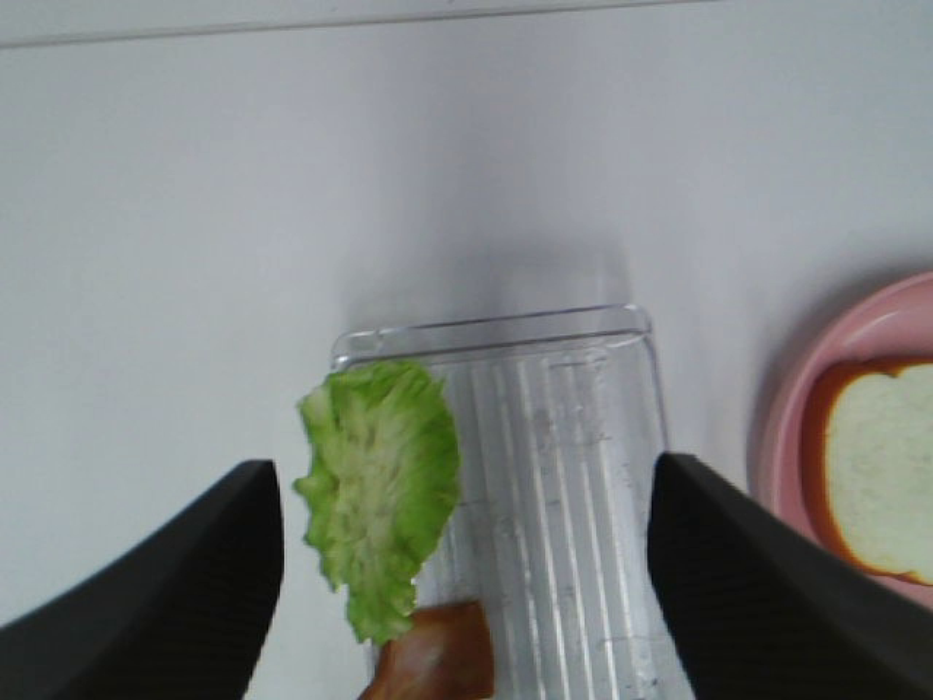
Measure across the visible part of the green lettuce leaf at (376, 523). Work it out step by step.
Actual span ~ 10.4 cm
Opposite edges: (376, 362), (376, 642)
Span in the image = 642 - 362 = 280 px
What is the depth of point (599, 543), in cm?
33.8
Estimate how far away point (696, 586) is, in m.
0.102
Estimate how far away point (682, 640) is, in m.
0.107
